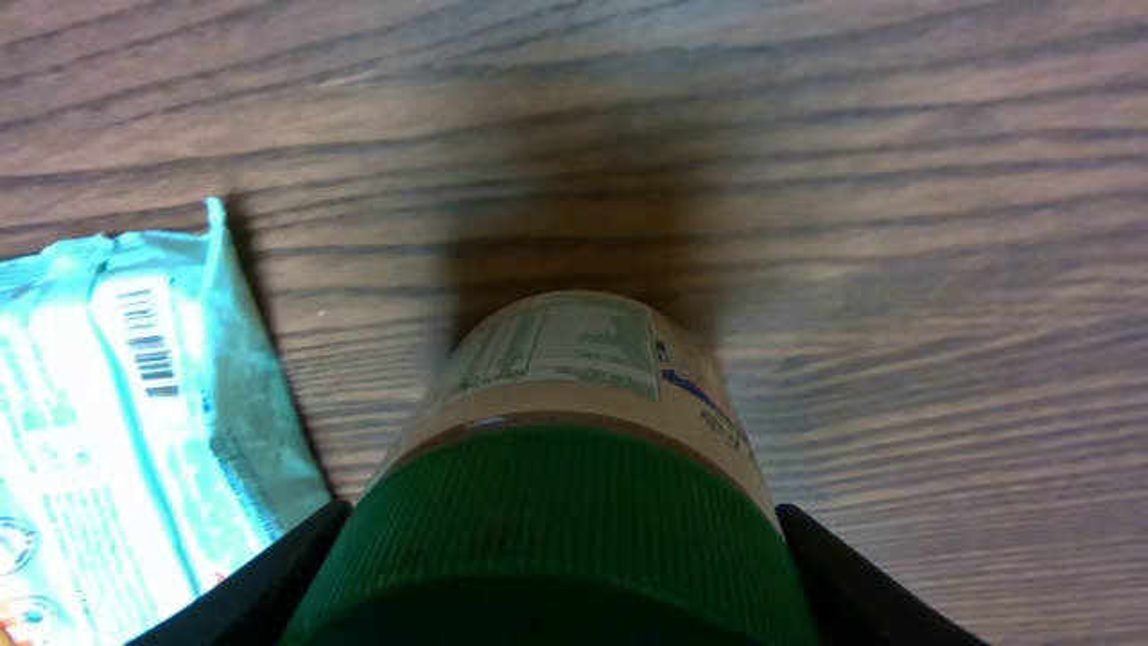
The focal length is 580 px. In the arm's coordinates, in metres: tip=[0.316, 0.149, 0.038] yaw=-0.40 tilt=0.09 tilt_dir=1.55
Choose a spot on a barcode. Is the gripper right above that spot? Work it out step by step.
Barcode: at (149, 349)
Where the gripper would land: (576, 401)
Error right in the image ≈ -0.089 m
Error up in the image ≈ 0.019 m
Image right, in the arm's axes = (cos(yaw), sin(yaw)) = (cos(-0.40), sin(-0.40)) = (0.921, -0.389)
Image up, in the arm's axes = (-sin(yaw), cos(yaw)) = (0.389, 0.921)
Move = error right * image right + error up * image up = -0.089 * (0.921, -0.389) + 0.019 * (0.389, 0.921) = (-0.075, 0.052) m
New position = tip + move = (0.316, 0.149) + (-0.075, 0.052) = (0.241, 0.201) m
Length of the move = sqrt((-0.075)^2 + 0.052^2) = 0.091 m
Lined up (within 0.02 m)? 0.091 >= 0.02, so no
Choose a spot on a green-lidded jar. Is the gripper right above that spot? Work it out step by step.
Green-lidded jar: at (564, 523)
Where the gripper would land: (576, 401)
Error right in the image ≈ 0.001 m
Error up in the image ≈ 0.026 m (measured in the arm's xy plane; from this camera angle, the point appears below the landing spot)
Image right, in the arm's axes = (cos(yaw), sin(yaw)) = (cos(-0.40), sin(-0.40)) = (0.921, -0.389)
Image up, in the arm's axes = (-sin(yaw), cos(yaw)) = (0.389, 0.921)
Move = error right * image right + error up * image up = 0.001 * (0.921, -0.389) + 0.026 * (0.389, 0.921) = (0.011, 0.024) m
New position = tip + move = (0.316, 0.149) + (0.011, 0.024) = (0.327, 0.173) m
Length of the move = sqrt(0.011^2 + 0.024^2) = 0.026 m
Lined up (within 0.02 m)? 0.026 >= 0.02, so no
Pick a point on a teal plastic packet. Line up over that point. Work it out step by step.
Teal plastic packet: at (162, 476)
Where the gripper would land: (576, 401)
Error right in the image ≈ -0.091 m
Error up in the image ≈ -0.010 m
Image right, in the arm's axes = (cos(yaw), sin(yaw)) = (cos(-0.40), sin(-0.40)) = (0.921, -0.389)
Image up, in the arm's axes = (-sin(yaw), cos(yaw)) = (0.389, 0.921)
Move = error right * image right + error up * image up = -0.091 * (0.921, -0.389) + (-0.010) * (0.389, 0.921) = (-0.088, 0.026) m
New position = tip + move = (0.316, 0.149) + (-0.088, 0.026) = (0.228, 0.175) m
Length of the move = sqrt((-0.088)^2 + 0.026^2) = 0.092 m
Lined up before moving (within 0.02 m)? 0.092 >= 0.02, so no
